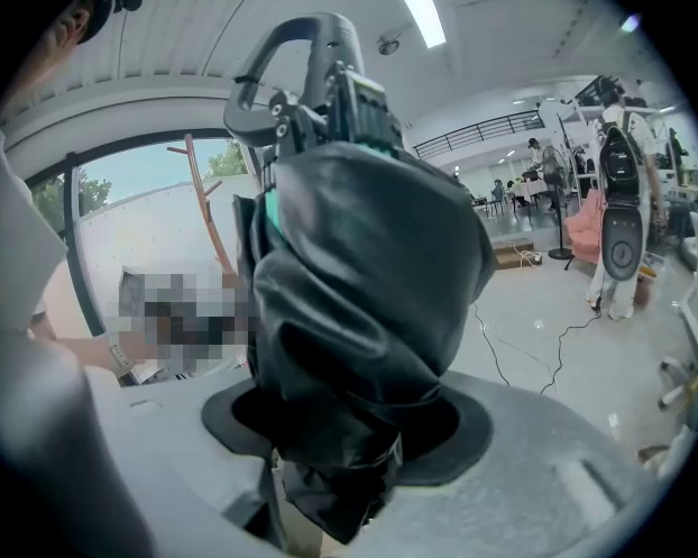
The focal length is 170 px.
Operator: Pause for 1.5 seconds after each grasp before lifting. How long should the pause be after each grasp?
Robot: 1.5 seconds
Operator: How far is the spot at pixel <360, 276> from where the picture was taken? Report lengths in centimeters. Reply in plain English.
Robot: The spot at pixel <360, 276> sits 6.4 cm from the camera.
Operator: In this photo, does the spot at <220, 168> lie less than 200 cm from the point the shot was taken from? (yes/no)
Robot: yes
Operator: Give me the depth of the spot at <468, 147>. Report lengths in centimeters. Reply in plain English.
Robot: The z-distance from the camera to the spot at <468, 147> is 365.2 cm.
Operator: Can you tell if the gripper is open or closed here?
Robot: Not clearly visible
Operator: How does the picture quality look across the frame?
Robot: It is a brightly lit but slightly soft fisheye view with dark corners and a pixelated patch on the left.
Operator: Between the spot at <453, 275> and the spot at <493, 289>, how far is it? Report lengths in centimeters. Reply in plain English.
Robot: The vector from the spot at <493, 289> to the spot at <453, 275> has a length of 215.2 cm.
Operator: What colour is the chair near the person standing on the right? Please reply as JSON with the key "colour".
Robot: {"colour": "pink"}
